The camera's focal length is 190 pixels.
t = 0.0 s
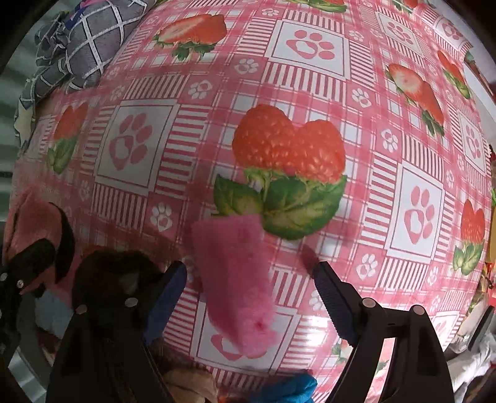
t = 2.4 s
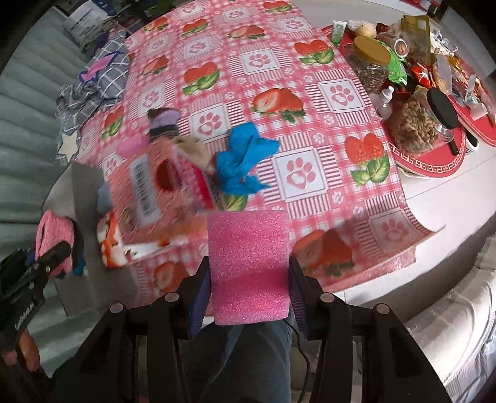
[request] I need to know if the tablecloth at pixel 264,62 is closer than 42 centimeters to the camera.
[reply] Yes
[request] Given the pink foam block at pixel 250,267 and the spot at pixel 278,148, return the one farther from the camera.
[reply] The spot at pixel 278,148.
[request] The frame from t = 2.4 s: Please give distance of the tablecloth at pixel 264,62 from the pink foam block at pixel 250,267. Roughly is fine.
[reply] About 38 centimeters.
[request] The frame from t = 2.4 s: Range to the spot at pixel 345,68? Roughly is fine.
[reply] It's 26 centimeters away.
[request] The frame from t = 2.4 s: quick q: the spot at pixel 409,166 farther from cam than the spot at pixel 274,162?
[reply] Yes
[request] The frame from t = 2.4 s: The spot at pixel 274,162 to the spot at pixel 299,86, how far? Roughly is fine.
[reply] Roughly 16 centimeters.
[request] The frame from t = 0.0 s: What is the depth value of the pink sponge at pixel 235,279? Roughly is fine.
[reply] 11 centimeters, roughly.
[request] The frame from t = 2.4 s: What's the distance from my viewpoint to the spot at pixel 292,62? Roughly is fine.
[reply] Estimated at 29 centimeters.
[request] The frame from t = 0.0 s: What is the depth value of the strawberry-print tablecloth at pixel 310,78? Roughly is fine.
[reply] That's 11 centimeters.
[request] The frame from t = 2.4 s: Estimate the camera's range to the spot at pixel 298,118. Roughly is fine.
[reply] 28 centimeters or so.
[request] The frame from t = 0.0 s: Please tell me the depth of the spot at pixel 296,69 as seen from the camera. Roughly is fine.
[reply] Close to 11 centimeters.
